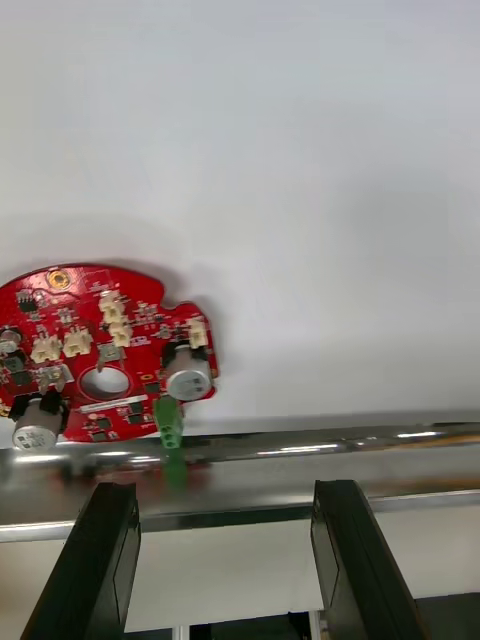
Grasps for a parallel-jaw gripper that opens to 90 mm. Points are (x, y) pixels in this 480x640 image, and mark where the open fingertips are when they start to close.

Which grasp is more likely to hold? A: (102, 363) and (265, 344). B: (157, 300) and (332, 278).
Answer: A

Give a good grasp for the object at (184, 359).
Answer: [[133, 362], [236, 347]]

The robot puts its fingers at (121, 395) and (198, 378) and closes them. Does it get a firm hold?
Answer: No

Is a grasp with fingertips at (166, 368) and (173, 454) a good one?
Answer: No

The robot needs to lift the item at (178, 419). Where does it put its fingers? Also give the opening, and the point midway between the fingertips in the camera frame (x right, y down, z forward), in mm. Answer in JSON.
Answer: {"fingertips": [[134, 423], [206, 408]], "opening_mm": 32, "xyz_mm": [-26, 45, 168]}

